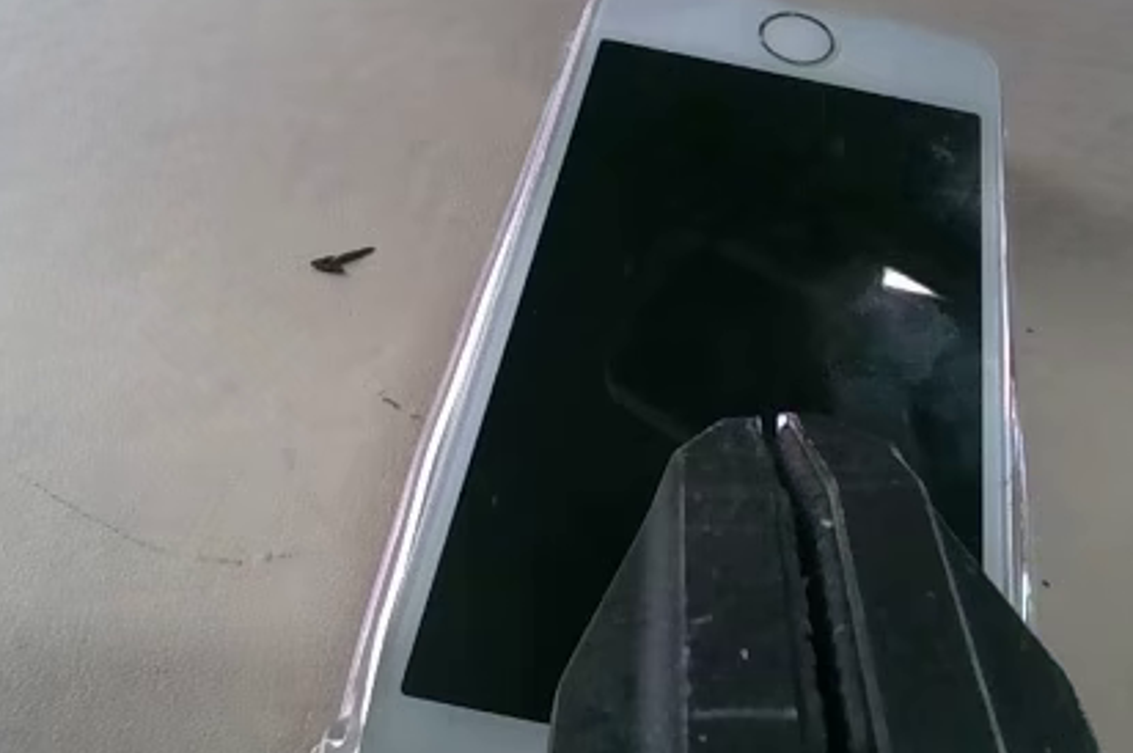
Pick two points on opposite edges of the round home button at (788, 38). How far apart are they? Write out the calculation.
Physical size ~ 1.1 cm
Opposite edges: (760, 38), (831, 38)
Apparent size = 831 - 760 = 71 px
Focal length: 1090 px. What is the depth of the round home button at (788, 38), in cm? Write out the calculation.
Depth = focal length * physical size / apparent size = 1090 * 1.1 / 71 = 16.9 cm
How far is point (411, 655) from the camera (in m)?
0.093
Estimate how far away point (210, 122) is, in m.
0.141
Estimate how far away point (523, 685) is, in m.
0.092
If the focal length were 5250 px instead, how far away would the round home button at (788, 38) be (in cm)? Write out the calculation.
Depth = focal length * physical size / apparent size = 5250 * 1.1 / 71 = 81.3 cm
